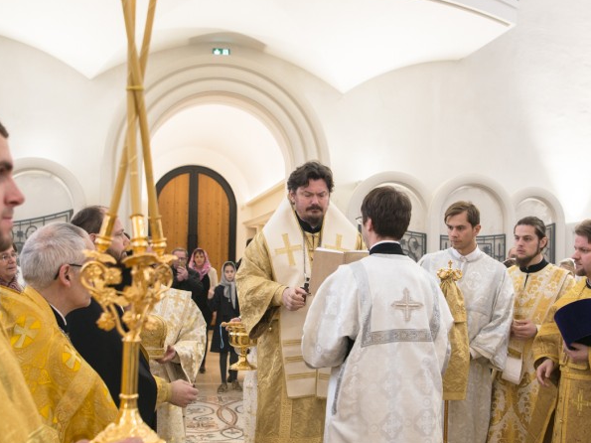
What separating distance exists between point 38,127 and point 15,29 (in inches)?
45.5

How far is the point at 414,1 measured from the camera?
8.60 m

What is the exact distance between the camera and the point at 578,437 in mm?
3511

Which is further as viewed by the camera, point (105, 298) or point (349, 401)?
point (349, 401)

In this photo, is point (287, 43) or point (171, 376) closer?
point (171, 376)

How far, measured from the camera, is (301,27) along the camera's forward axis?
905cm

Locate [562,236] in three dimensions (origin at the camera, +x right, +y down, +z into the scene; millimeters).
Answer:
(3965, 228, 10905)

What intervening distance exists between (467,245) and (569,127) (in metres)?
7.21

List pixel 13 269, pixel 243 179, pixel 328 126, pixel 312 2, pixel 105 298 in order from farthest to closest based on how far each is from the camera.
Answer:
pixel 243 179, pixel 328 126, pixel 312 2, pixel 13 269, pixel 105 298

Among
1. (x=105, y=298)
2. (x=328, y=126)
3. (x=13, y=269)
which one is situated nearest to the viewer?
(x=105, y=298)

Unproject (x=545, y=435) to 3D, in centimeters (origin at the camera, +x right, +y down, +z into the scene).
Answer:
(137, 117, 399)

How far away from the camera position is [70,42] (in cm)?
897

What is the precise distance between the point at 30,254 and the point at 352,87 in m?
8.06

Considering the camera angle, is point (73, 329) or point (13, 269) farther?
point (13, 269)

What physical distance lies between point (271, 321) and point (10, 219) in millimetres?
2671

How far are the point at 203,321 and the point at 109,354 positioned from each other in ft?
5.80

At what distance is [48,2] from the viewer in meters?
8.40

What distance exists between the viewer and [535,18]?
11.1 m

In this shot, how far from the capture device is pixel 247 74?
392 inches

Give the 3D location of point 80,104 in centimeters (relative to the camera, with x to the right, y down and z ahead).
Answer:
(-264, -144, 947)

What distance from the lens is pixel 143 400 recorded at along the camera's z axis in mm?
2741

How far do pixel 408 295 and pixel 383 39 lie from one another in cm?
664

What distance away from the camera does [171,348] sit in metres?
4.15
